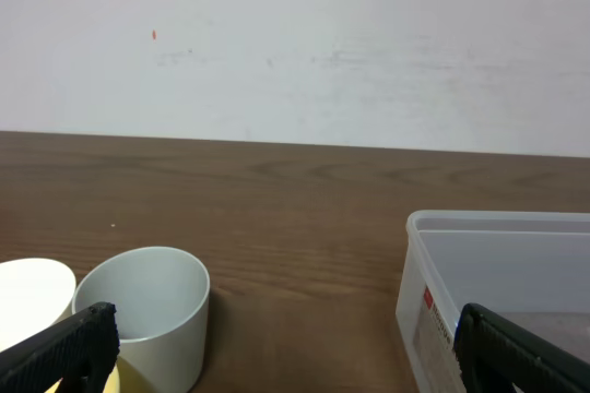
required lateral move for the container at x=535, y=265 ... right
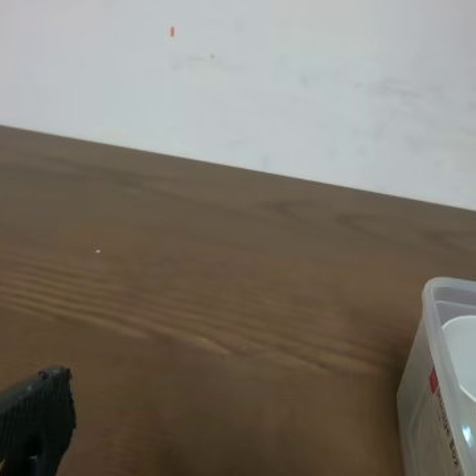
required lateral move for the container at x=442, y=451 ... right
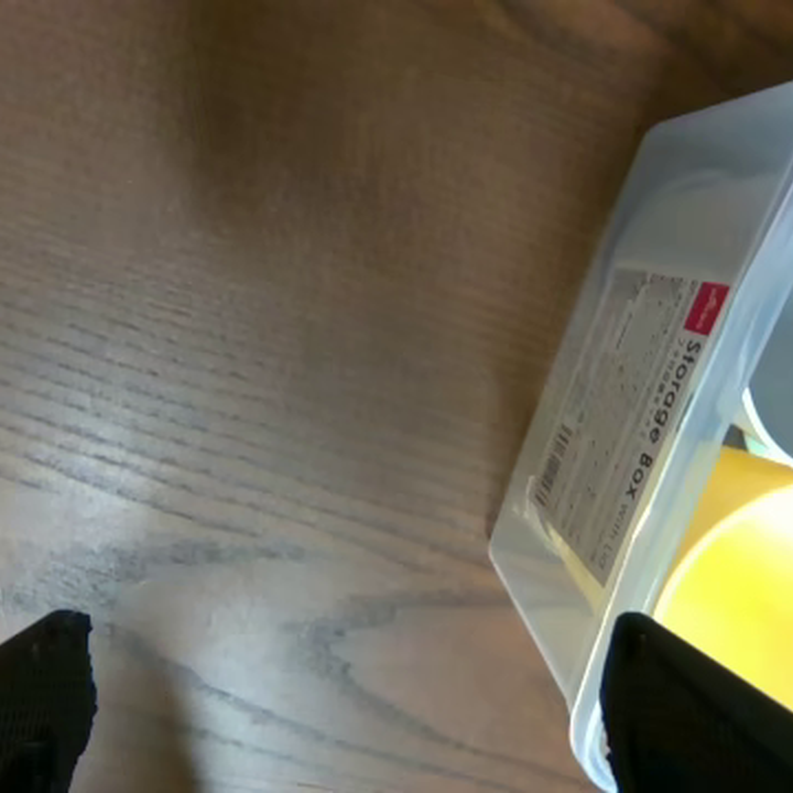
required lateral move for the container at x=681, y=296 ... right
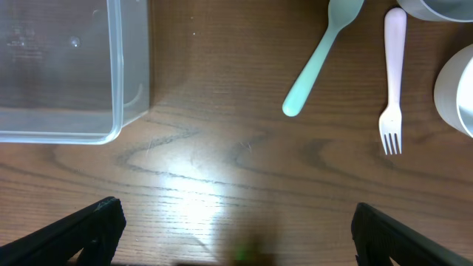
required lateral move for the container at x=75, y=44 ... left
